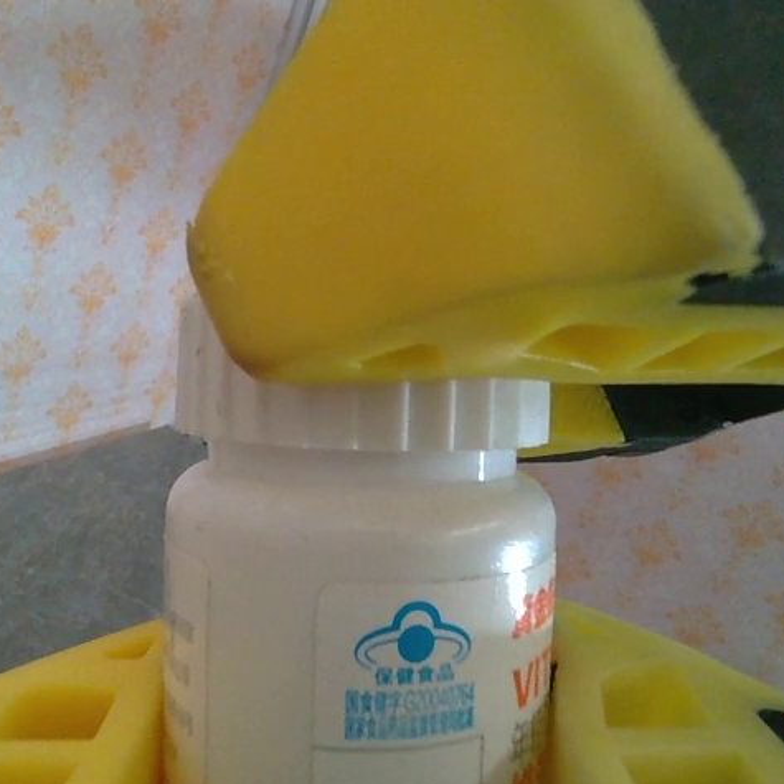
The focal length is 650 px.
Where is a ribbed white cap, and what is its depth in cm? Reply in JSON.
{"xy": [344, 405], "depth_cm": 6.2}
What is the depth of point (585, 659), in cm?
7.5
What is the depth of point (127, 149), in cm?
58.3
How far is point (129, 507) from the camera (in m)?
0.590
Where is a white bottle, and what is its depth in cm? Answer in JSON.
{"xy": [358, 563], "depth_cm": 6.0}
